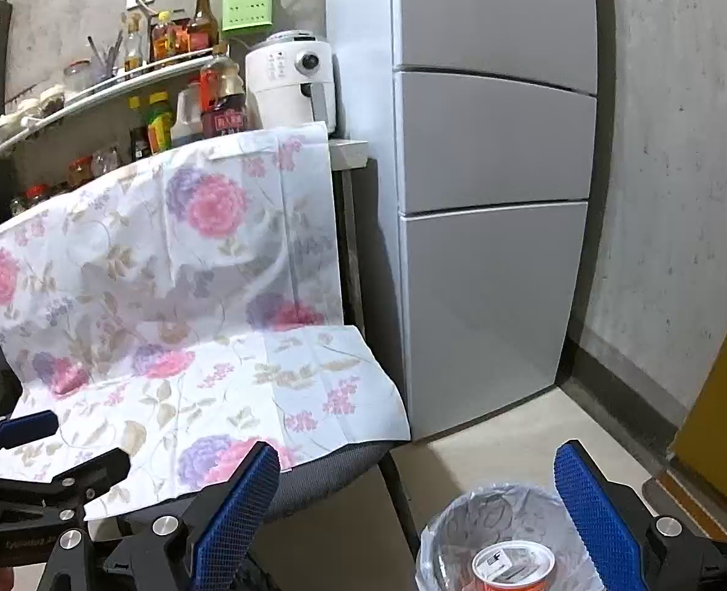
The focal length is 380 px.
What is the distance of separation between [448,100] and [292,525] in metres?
0.941

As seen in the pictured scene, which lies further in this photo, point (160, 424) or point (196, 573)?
point (160, 424)

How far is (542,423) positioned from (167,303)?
3.241 ft

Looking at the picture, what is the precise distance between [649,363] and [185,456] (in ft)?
3.410

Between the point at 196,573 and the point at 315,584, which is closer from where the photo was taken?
the point at 196,573

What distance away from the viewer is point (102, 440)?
1.375 ft

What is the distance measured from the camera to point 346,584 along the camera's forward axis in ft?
2.017

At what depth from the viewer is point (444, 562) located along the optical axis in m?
0.450

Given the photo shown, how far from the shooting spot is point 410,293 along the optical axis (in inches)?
29.01

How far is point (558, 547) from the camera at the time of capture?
1.542 feet

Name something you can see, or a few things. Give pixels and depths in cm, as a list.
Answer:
- white appliance (292, 83): 79.0 cm
- floral cloth (178, 320): 64.8 cm
- fridge (491, 234): 74.0 cm
- chair (344, 467): 38.0 cm
- floor (522, 436): 91.5 cm

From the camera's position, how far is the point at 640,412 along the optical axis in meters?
0.811

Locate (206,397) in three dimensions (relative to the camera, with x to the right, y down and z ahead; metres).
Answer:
(-0.233, 0.141, 0.508)

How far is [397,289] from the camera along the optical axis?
0.813 meters

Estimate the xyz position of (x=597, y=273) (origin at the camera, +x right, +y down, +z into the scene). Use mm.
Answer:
(648, -78, 916)

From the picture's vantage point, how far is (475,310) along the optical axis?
2.669 feet

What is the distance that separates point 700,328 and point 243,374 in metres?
0.956

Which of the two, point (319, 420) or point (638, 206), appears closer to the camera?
point (319, 420)
